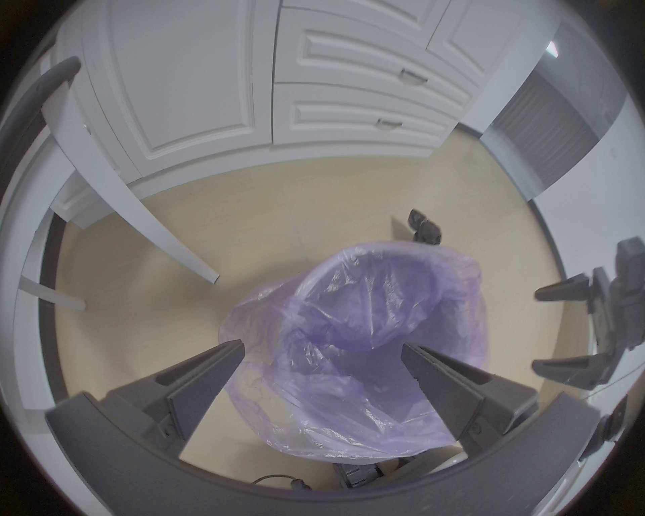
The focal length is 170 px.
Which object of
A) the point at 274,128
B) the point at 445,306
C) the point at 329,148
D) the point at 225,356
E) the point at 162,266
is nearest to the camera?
the point at 225,356

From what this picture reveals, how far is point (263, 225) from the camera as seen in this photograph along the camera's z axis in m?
0.439

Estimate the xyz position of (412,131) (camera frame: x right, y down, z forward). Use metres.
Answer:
(0.361, -0.510, 0.549)

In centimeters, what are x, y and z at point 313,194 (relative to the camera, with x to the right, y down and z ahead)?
(-2.5, -19.5, 50.8)

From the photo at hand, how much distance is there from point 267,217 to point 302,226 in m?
0.100

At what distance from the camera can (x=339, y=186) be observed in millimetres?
541

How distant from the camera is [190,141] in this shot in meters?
0.330

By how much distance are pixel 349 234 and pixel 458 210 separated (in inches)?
22.88

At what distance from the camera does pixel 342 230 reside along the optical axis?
47.6 centimetres

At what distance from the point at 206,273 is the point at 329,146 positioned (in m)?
0.546

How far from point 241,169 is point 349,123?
0.378m

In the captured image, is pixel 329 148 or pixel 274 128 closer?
pixel 274 128

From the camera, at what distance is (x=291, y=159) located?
0.541 m

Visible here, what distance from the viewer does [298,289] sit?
15.4 centimetres

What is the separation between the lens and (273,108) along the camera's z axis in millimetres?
346

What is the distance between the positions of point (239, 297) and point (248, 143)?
41.9cm

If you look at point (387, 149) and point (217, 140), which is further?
point (387, 149)

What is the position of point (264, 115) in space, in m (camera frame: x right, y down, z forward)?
(-0.148, -0.370, 0.358)

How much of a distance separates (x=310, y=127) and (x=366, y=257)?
1.526 feet

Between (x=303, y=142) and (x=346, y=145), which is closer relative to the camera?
(x=303, y=142)

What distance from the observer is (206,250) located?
385mm

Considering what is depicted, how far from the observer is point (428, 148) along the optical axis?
2.229 ft

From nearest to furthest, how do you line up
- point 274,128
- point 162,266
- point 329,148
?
point 162,266 < point 274,128 < point 329,148
